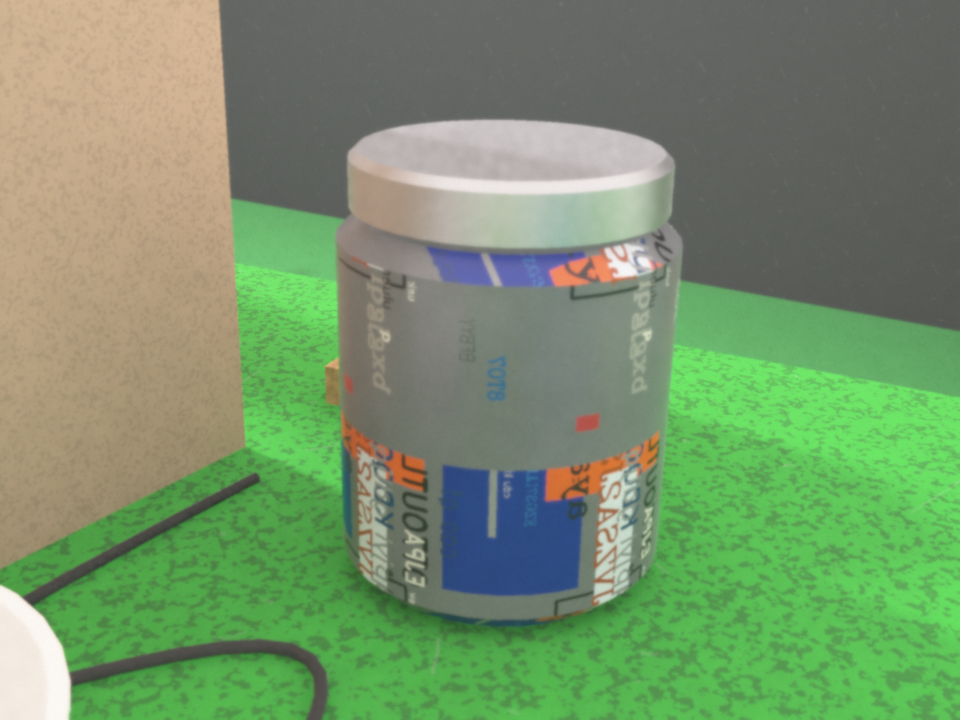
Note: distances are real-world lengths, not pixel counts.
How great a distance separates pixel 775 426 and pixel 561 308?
16.3 cm

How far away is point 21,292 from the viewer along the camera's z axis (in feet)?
0.895

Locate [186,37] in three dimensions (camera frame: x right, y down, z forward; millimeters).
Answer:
(-76, -83, 297)

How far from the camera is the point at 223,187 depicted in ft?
1.050

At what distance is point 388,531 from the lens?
26.1cm

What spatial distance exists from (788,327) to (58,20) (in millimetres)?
2997

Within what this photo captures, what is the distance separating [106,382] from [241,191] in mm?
4116

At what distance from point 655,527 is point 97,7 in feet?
0.596

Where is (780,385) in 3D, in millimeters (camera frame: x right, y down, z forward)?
(105, 9, 405)

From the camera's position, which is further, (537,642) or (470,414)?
(537,642)

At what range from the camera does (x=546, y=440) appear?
0.243 m

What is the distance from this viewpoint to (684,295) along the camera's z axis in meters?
3.354

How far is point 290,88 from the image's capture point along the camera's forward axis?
402.4cm

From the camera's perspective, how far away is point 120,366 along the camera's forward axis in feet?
0.994

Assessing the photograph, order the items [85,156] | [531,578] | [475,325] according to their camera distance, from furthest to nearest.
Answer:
1. [85,156]
2. [531,578]
3. [475,325]

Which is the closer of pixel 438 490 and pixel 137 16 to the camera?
pixel 438 490

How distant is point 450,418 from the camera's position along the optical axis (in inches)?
9.55
